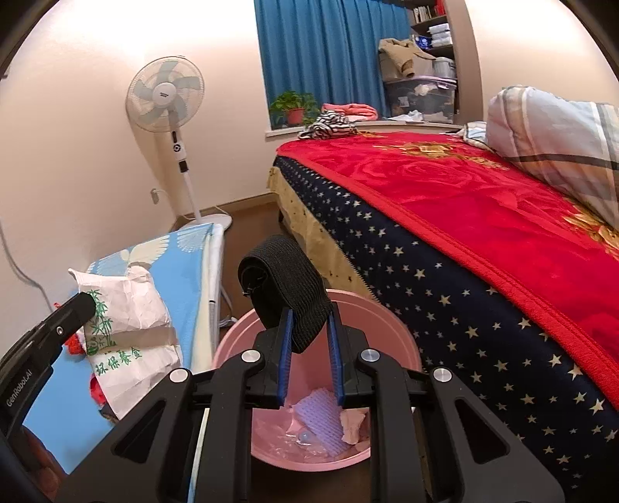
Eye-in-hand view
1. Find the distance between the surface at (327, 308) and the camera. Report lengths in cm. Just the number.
11.2
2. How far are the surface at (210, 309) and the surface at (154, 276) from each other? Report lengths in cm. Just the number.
21.0
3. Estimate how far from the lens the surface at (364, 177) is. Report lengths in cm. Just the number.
38.1
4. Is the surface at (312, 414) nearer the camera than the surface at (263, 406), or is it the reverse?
surface at (263, 406)
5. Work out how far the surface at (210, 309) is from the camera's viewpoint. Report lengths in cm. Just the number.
33.5
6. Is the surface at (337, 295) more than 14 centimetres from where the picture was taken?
yes
